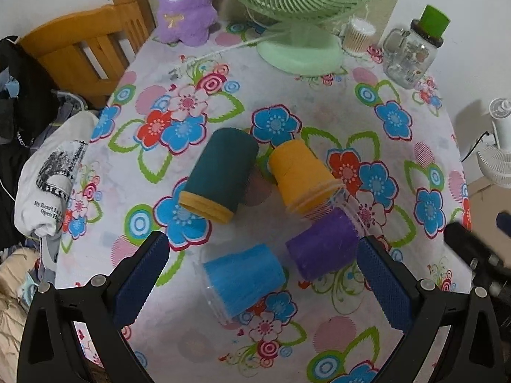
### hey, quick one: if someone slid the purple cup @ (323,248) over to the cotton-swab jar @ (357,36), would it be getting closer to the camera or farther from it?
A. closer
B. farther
B. farther

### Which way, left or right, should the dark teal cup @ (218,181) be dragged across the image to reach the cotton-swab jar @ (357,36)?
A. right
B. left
A. right

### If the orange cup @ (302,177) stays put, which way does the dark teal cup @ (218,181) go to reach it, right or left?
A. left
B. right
B. right

